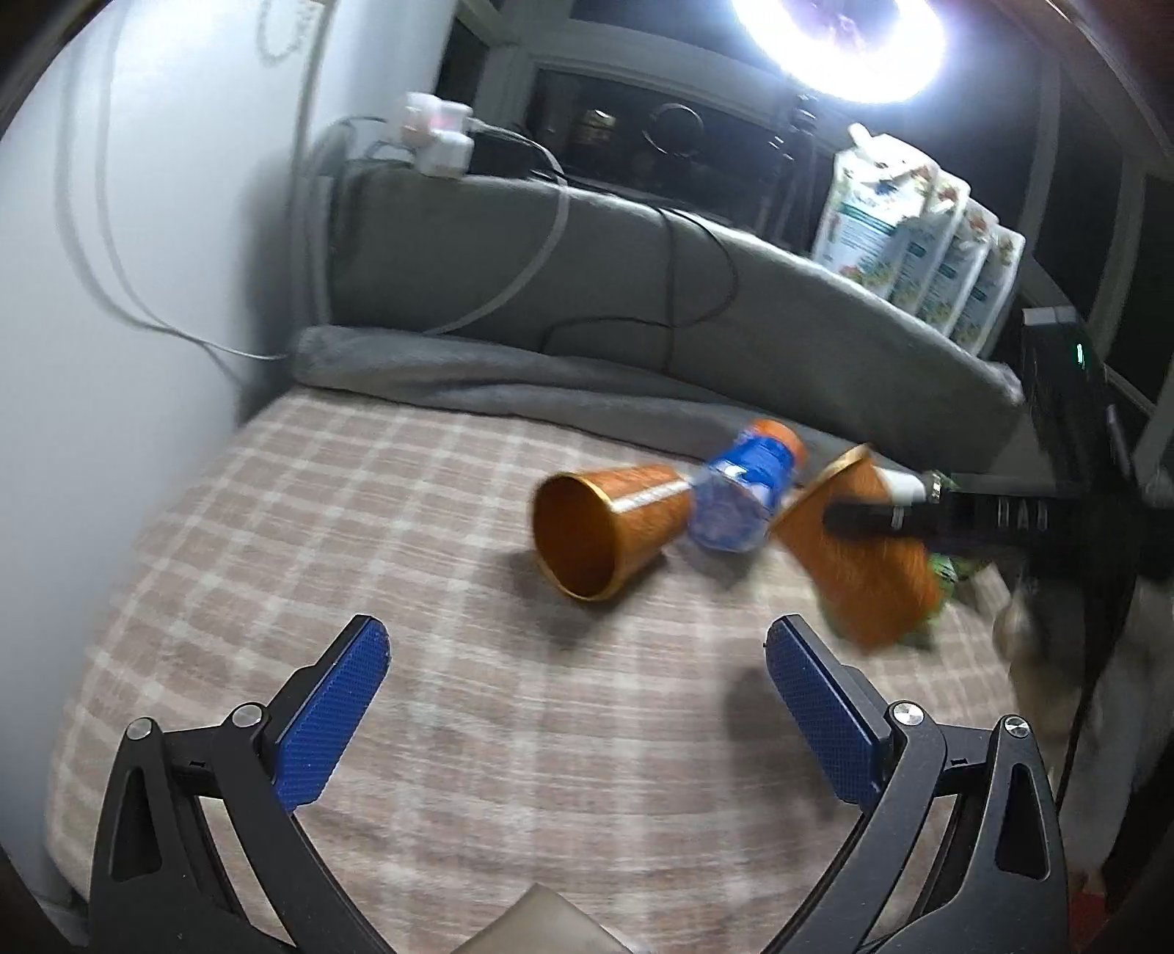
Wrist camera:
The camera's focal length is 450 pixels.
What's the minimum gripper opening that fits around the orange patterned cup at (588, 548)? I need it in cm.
~6.3 centimeters.

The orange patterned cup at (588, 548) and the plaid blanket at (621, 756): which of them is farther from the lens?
The orange patterned cup.

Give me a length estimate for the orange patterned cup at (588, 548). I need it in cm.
~9.1 centimeters.

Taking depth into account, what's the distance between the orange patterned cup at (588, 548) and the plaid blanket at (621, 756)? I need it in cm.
~13.1 centimeters.

